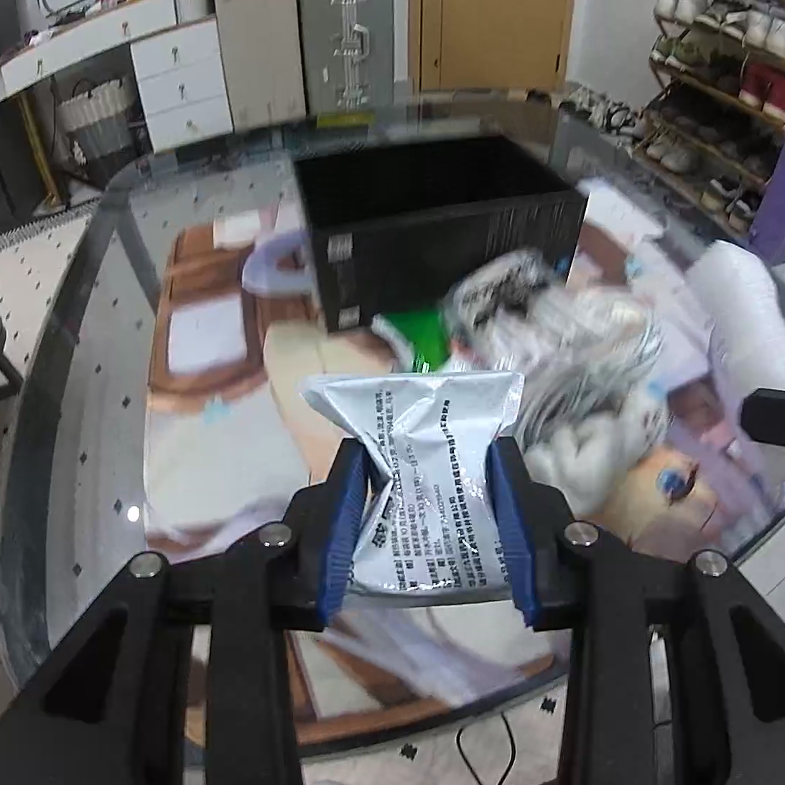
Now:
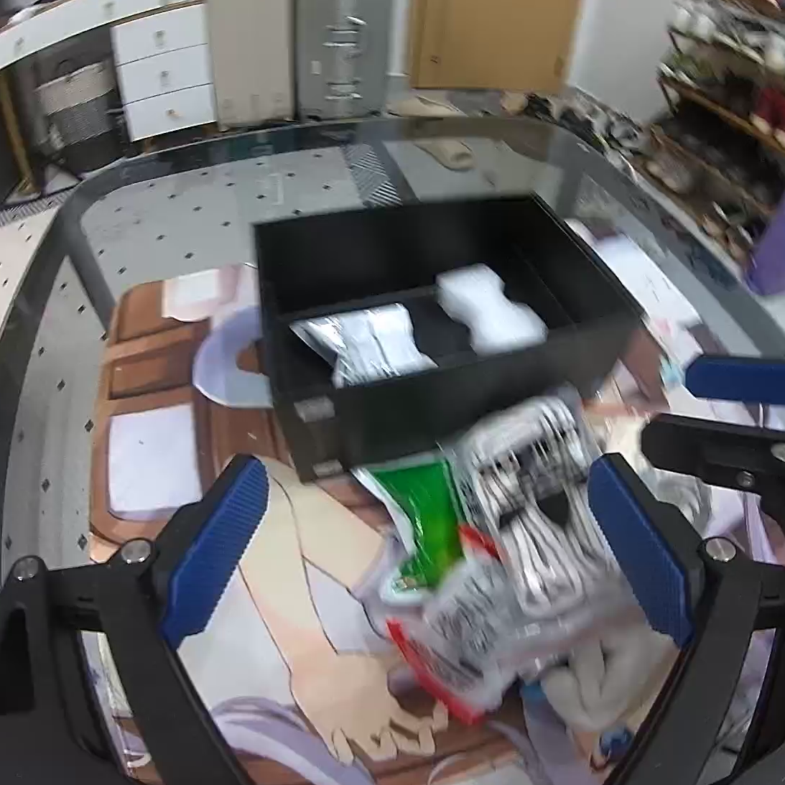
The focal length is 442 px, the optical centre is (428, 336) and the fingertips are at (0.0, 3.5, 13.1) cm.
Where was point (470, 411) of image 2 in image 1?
[458, 269]
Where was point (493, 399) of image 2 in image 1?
[475, 257]
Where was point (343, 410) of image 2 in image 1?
[359, 253]
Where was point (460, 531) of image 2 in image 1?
[449, 345]
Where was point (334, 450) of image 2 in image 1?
[354, 296]
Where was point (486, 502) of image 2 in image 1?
[467, 317]
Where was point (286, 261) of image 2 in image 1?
[317, 185]
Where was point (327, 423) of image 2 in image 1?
[348, 265]
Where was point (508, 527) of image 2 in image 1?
[482, 325]
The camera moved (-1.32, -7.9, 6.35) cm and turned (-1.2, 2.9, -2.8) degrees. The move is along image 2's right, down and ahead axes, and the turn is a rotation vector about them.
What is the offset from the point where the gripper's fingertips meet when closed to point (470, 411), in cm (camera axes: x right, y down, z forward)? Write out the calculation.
In image 1: (458, 269)
Lens distortion: small
Without the rotation = (458, 269) rotated by (1.2, -2.9, 2.8) degrees = (439, 261)
Parallax in y = 261 - 411 = -150 px
Pixels from centre = 261 - 336 = -75 px
Depth = (focal length * move down - pixels from centre * move ahead) / parallax = (442 * (-7.9) - (-75) * 6.35) / (-150) = (-3491.8 - (-476.25)) / (-150) = -3015.55 / (-150) = 20.1 cm
Right of the camera = (x - centre x) * depth / focal length = (470 - 428) * 20.1 / 442 = 1.9 cm
Down from the camera = (y - centre y) * depth / focal length = (411 - 336) * 20.1 / 442 = 3.4 cm
From the fingertips = (right, down, depth) - fingertips = (1.9, 3.4, 20.1) - (0.0, 3.5, 13.1) = (1.9, -0.1, 7.0) cm
Is that point where the fingertips would close? no
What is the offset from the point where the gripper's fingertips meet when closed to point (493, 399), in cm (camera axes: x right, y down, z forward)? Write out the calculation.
In image 1: (475, 257)
Lens distortion: small
Without the rotation = (475, 257) rotated by (1.2, -2.9, 2.8) degrees = (457, 250)
Parallax in y = 250 - 399 = -149 px
Pixels from centre = 250 - 336 = -86 px
Depth = (focal length * move down - pixels from centre * move ahead) / parallax = (442 * (-7.9) - (-86) * 6.35) / (-149) = (-3491.8 - (-546.1)) / (-149) = -2945.7 / (-149) = 19.8 cm
Right of the camera = (x - centre x) * depth / focal length = (493 - 428) * 19.8 / 442 = 2.9 cm
Down from the camera = (y - centre y) * depth / focal length = (399 - 336) * 19.8 / 442 = 2.8 cm
From the fingertips = (right, down, depth) - fingertips = (2.9, 2.8, 19.8) - (0.0, 3.5, 13.1) = (2.9, -0.7, 6.7) cm
Is that point where the fingertips would close? no
